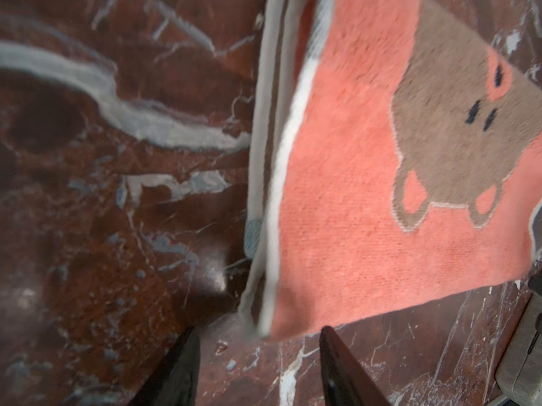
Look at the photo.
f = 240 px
Query: Any idea how far the surface at (53, 61) is from the surface at (281, 298)?
Result: 10.0 centimetres
Query: Is the surface at (17, 144) at a shallower depth than the surface at (281, 298)?
Result: Yep
Query: Tell me the distance from the viewpoint to the surface at (354, 141).
Result: 10.2 centimetres
Query: The surface at (2, 223) — depth?
Result: 6.2 centimetres
Query: is the camera less than 5 centimetres away from the surface at (53, 61)
Result: Nope
Query: How far away from the viewer does the surface at (110, 311) sit?
Result: 7.9 centimetres
Query: how far is the surface at (17, 144) from the surface at (354, 141) in real life
Result: 10.9 centimetres
Query: what is distance of the surface at (142, 143) to the camera
Result: 7.6 centimetres
